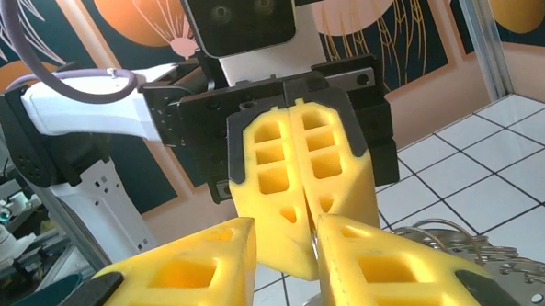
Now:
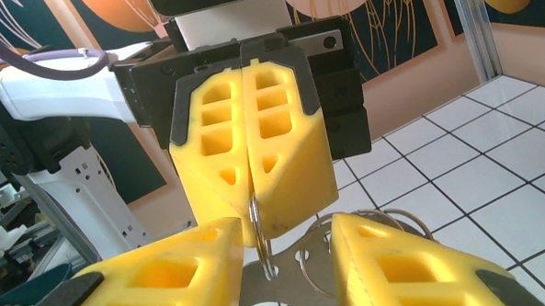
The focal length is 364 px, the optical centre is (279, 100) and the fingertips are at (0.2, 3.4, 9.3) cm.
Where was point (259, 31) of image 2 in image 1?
[297, 69]
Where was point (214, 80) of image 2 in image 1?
[263, 119]
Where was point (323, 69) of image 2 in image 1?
[356, 104]
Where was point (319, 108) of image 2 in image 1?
[366, 151]
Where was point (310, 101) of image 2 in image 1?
[357, 143]
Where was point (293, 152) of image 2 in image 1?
[347, 192]
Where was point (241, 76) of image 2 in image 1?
[288, 116]
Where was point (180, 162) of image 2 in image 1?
[241, 199]
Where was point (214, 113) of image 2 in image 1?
[267, 152]
